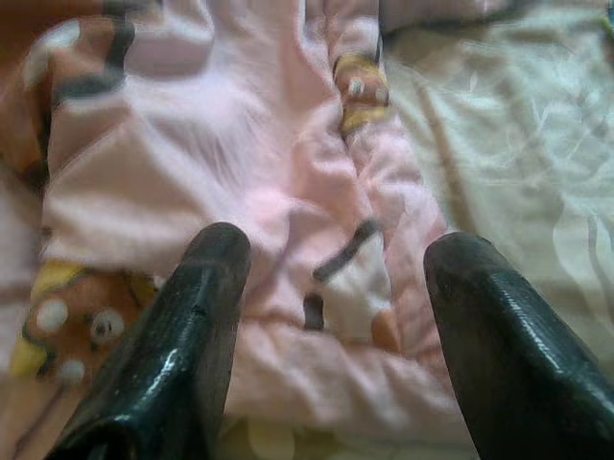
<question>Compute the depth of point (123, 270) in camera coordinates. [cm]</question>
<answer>Somewhere near 14.5 cm.</answer>
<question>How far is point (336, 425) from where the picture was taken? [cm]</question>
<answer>Point (336, 425) sits about 18.1 cm away.</answer>
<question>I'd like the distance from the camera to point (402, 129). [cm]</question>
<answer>I'd say 25.4 cm.</answer>
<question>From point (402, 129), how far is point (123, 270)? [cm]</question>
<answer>19.0 cm or so.</answer>
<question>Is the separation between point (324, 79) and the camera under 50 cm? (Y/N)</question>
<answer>Y</answer>
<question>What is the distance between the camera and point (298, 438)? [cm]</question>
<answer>19.5 cm or so.</answer>
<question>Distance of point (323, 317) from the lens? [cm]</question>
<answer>Maybe 19.0 cm.</answer>
